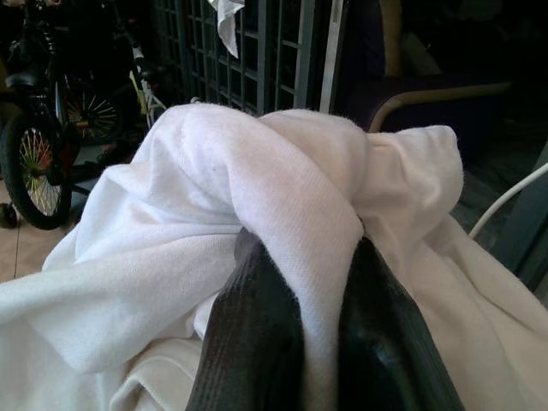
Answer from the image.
### Estimate the distance that separates point 238,144 and point 278,73.
(1) 43.6 inches
(2) 22.2 inches
(3) 167.6 inches
(4) 85.5 inches
(1)

### What's the camera's distance to point 128,181?
(1) 2.9 inches
(2) 7.6 inches
(3) 4.6 inches
(3)

### is point 238,144 closer than 4.6 inches to the camera
(1) Yes
(2) No
(1)

### Find the distance between point 101,370 and the camera.
(1) 6.7 inches
(2) 4.0 inches
(2)

### Along the viewing direction, how far away is point 300,387?
(1) 1.4 inches
(2) 2.3 inches
(2)

### which of point 278,73 and point 14,387 does the camera see from farther away
(1) point 14,387
(2) point 278,73
(2)

